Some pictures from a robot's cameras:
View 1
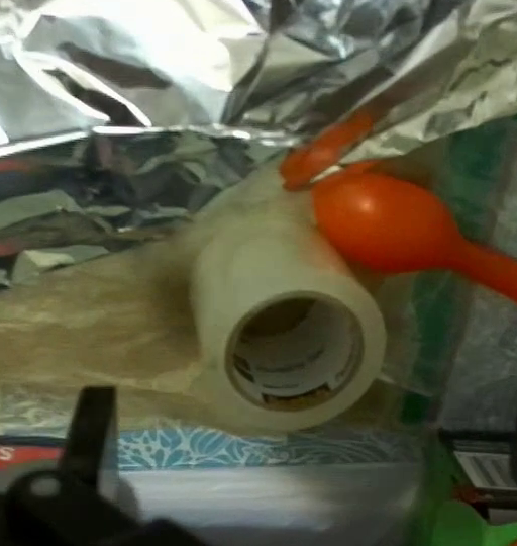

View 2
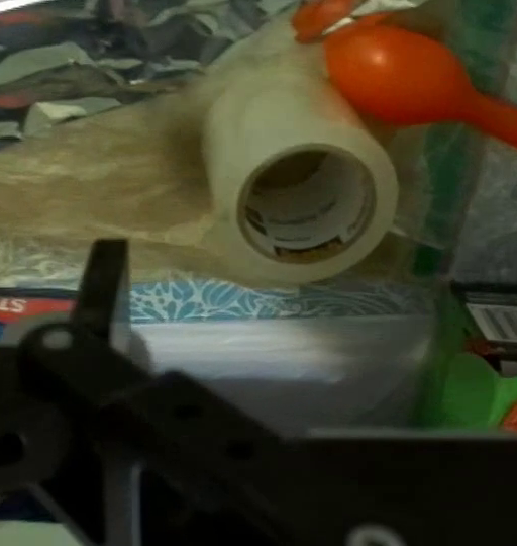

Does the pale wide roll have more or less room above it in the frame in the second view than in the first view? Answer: less
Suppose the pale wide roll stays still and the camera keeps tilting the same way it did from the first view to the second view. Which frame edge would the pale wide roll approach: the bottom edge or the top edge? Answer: the top edge
